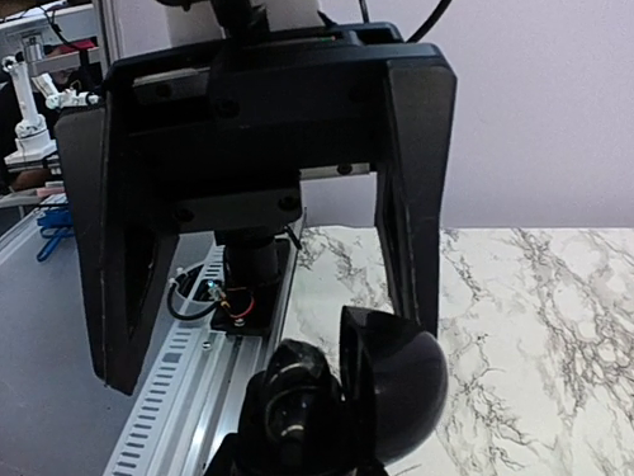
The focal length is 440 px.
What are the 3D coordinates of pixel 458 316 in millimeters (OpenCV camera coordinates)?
(162, 90, 479)

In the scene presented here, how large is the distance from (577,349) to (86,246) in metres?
0.482

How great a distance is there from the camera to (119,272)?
10.6cm

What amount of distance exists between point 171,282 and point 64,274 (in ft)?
0.625

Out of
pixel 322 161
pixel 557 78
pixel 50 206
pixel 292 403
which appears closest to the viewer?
pixel 292 403

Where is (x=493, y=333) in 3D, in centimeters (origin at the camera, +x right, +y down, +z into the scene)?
(19.6, 10.5, 45.1)

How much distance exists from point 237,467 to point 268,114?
0.305ft

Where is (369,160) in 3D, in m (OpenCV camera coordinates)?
(0.020, -0.029, 0.161)

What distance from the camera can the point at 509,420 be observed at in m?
0.346

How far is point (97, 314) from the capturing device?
95 mm

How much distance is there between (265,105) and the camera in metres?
0.120

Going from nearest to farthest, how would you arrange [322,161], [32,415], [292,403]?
[292,403] → [322,161] → [32,415]

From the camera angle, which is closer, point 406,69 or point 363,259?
point 406,69

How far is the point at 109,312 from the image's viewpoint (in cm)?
9.8

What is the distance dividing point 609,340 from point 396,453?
1.561ft

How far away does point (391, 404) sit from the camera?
0.073m

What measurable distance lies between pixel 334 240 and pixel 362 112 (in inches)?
20.41

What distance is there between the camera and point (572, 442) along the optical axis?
0.315 meters

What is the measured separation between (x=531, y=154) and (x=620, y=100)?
0.661ft

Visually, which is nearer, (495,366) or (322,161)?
(322,161)

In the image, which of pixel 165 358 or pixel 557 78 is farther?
pixel 557 78

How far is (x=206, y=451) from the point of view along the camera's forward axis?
1.097 ft

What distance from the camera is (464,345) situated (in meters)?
0.438
